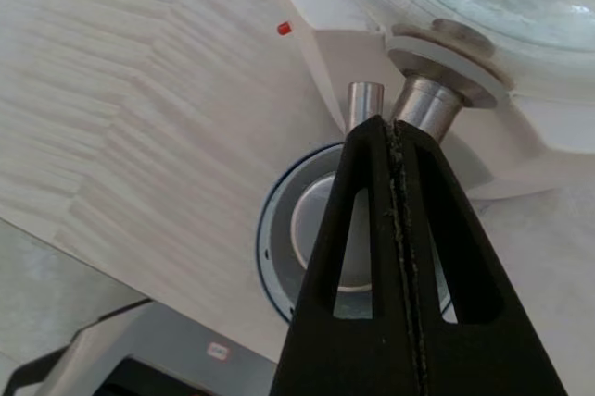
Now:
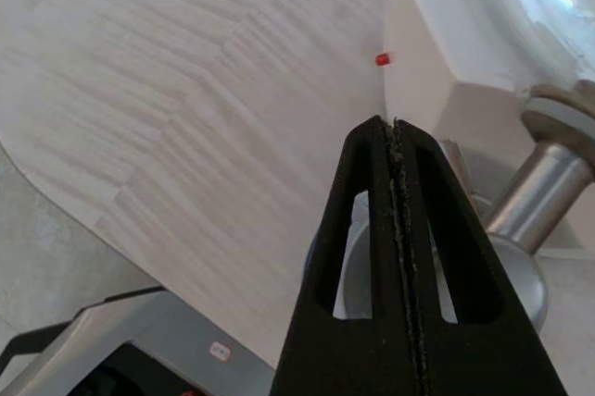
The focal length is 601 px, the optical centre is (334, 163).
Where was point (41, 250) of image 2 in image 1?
[31, 280]
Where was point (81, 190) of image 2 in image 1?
[34, 206]
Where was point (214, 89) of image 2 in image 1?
[149, 87]
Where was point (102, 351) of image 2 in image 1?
[103, 369]
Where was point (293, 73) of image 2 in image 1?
[223, 60]
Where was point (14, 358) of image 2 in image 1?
[18, 391]
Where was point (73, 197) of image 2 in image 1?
[28, 215]
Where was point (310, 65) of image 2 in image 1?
[239, 49]
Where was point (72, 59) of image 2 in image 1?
[6, 80]
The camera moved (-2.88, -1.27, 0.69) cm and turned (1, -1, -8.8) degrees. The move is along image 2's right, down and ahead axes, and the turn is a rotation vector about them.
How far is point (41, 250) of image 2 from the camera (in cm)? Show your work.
Match in image 1: (31, 280)
Lens distortion: small
With the camera's turn undone = (31, 280) rotated by (-1, 1, 8.8) degrees = (28, 243)
Parallax in x = 28 − 41 = -13 px
Pixels from centre = 28 − 334 = -306 px
Depth = (focal length × move right − pixels from centre × move ahead) / parallax = (601 × (-2.88) − (-306) × 0.69) / (-13) = (-1730.88 − (-211.14)) / (-13) = -1519.74 / (-13) = 116.9 cm
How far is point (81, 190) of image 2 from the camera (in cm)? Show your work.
Match in image 1: (34, 206)
Lens distortion: small
With the camera's turn undone = (34, 206) rotated by (-1, 1, 8.8) degrees = (43, 171)
Parallax in x = 43 − 81 = -38 px
Pixels from centre = 43 − 334 = -291 px
Depth = (focal length × move right − pixels from centre × move ahead) / parallax = (601 × (-2.88) − (-291) × 0.69) / (-38) = (-1730.88 − (-200.79)) / (-38) = -1530.09 / (-38) = 40.3 cm
